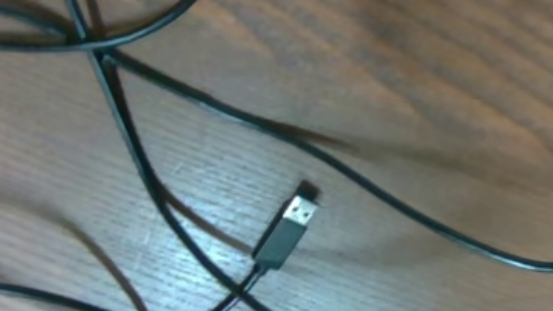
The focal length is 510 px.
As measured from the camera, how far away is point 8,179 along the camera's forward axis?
10.07 inches

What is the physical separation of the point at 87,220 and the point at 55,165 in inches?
1.14

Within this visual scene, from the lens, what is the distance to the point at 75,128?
0.248m

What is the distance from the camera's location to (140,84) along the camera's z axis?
0.794 feet

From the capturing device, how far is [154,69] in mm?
240

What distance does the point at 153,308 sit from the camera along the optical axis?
26.1cm

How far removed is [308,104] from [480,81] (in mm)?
81

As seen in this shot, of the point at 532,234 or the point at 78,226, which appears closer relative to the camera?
the point at 532,234

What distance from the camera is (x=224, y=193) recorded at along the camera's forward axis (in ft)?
0.811

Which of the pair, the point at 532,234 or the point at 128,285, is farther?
the point at 128,285

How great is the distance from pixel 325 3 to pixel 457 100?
0.245ft

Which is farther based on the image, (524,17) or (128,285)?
(128,285)

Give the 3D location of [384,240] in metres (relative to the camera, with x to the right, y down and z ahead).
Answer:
(0.054, 0.042, 0.244)

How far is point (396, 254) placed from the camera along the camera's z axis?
0.801ft

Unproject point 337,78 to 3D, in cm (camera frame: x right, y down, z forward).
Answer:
(2.9, -3.5, 23.3)

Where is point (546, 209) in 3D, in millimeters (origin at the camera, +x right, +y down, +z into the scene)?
(134, 27, 233)

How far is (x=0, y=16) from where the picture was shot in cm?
24.3

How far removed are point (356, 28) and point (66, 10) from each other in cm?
12.6

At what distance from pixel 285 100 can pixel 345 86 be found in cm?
2.9

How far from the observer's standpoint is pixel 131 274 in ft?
0.849

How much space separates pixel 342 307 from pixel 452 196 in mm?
79
